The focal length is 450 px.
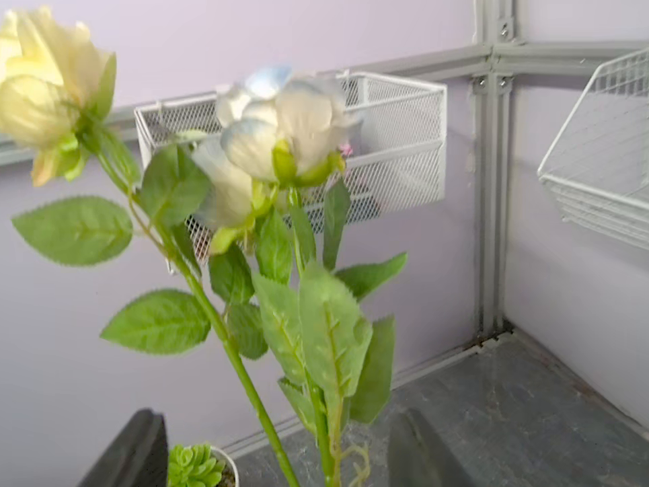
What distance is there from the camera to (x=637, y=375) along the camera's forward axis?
1.911 ft

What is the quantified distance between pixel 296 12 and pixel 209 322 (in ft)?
1.183

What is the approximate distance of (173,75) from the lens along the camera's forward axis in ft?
1.431

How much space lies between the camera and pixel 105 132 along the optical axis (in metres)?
0.219

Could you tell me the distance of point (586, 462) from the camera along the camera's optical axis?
53.7 centimetres

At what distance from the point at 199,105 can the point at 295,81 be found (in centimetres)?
24.6

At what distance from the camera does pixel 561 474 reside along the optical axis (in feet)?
1.726

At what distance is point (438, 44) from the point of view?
56.3 centimetres

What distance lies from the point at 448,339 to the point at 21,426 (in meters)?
0.565

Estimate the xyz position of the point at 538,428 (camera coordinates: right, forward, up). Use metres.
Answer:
(0.236, 0.574, -0.190)

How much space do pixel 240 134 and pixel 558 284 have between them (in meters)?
0.555

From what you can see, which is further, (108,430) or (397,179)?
(108,430)

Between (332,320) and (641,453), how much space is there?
1.605 ft

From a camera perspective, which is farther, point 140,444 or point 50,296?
point 50,296

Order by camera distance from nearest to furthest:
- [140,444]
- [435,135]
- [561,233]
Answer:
[140,444] < [435,135] < [561,233]

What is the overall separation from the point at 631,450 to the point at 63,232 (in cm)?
59.2

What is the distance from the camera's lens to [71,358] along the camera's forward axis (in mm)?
489

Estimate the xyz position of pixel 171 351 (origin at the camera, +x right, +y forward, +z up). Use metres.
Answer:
(-0.079, 0.232, -0.051)

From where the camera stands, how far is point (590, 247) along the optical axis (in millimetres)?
593

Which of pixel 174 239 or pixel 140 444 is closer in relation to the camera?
pixel 140 444

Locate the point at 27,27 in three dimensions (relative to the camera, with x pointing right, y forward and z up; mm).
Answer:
(-143, 192, 96)

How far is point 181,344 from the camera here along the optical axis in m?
0.235

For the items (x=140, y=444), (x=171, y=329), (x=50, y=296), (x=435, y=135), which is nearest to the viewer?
(x=140, y=444)
